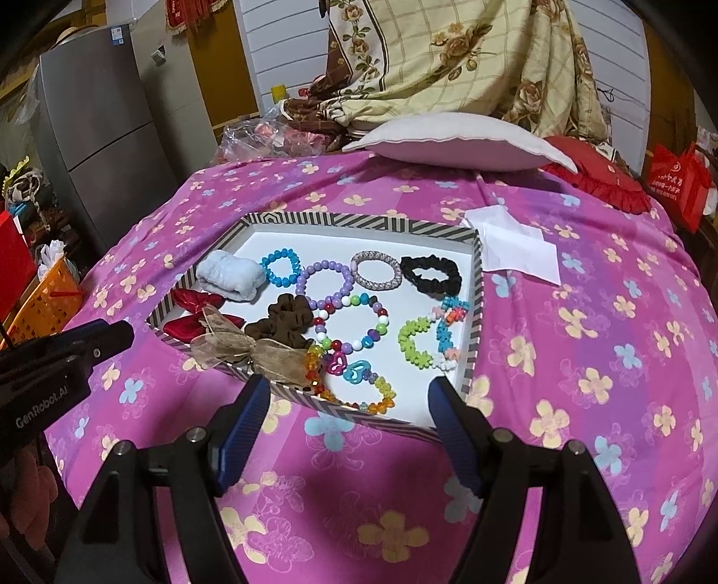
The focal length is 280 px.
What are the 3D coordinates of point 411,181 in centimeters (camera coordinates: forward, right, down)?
(47.3, 12.3, -23.8)

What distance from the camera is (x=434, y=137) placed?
1.256ft

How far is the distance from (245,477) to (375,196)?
438mm

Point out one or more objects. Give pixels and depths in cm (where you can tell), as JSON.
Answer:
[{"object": "red bag", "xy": [677, 184]}, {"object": "pillow", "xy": [448, 144], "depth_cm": 38.5}, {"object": "black scrunchie", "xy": [431, 274], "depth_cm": 28.8}, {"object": "striped tray", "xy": [354, 223], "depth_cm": 33.7}, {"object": "white fluffy band", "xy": [231, 274]}, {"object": "tan ribbon bow", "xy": [251, 348], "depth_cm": 20.7}]

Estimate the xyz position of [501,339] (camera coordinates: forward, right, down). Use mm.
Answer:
(220, 140, 29)

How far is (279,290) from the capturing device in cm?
30.9

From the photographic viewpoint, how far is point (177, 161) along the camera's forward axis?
1.369 meters

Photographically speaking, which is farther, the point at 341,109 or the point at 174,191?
the point at 174,191

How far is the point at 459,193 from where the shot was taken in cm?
42.2

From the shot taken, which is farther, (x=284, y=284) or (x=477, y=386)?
(x=284, y=284)

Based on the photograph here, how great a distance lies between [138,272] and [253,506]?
43.8cm

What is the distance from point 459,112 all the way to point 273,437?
839mm

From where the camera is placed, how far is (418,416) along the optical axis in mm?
190

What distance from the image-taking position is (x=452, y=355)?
21.5cm

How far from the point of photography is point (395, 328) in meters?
0.250

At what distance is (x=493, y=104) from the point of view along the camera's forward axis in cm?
58.5

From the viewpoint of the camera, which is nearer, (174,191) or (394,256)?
(394,256)

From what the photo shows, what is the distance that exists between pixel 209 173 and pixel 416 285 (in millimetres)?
781
